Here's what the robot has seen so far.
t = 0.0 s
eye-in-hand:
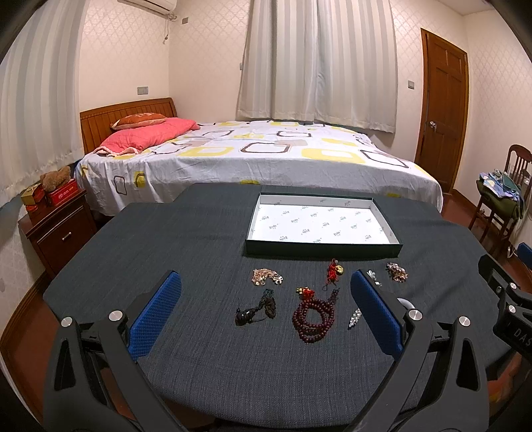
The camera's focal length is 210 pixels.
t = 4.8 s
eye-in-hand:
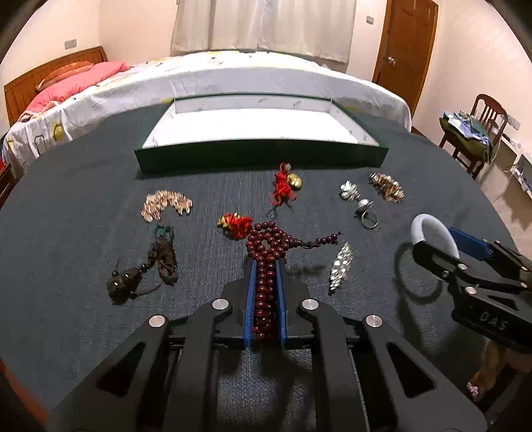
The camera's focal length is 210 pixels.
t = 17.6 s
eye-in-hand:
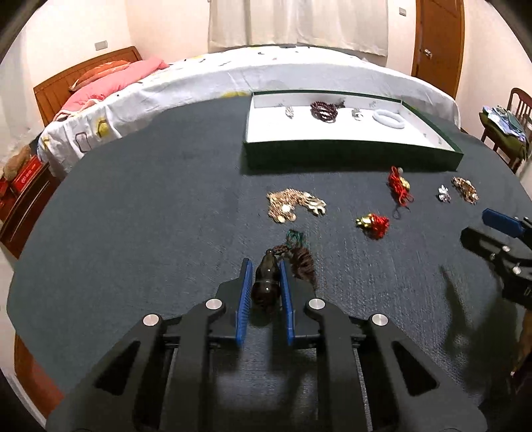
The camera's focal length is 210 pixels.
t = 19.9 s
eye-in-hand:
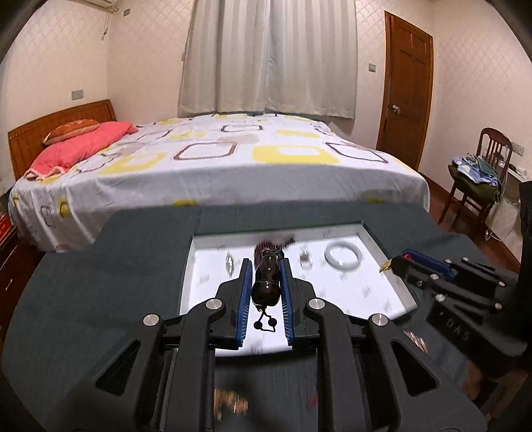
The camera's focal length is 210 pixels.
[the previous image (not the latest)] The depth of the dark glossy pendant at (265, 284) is 10.9 cm.
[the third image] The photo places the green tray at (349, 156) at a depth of 21.0 cm.
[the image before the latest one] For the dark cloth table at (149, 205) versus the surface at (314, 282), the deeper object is the dark cloth table at (149, 205).
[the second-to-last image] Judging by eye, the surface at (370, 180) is 20.4 cm from the camera.
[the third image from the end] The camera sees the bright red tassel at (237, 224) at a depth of 15.8 cm.
